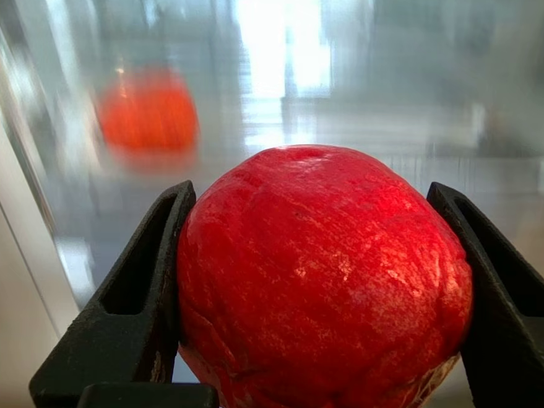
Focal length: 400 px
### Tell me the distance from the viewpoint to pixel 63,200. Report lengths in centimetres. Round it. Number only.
45

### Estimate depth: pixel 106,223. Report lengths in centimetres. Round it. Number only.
47

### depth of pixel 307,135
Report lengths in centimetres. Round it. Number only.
49

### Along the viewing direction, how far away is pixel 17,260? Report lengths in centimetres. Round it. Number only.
60

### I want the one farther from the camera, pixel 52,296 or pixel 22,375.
pixel 22,375

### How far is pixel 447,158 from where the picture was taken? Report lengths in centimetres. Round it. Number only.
51

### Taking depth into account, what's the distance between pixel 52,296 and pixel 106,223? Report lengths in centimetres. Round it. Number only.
27

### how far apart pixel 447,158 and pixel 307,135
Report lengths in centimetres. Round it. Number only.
19

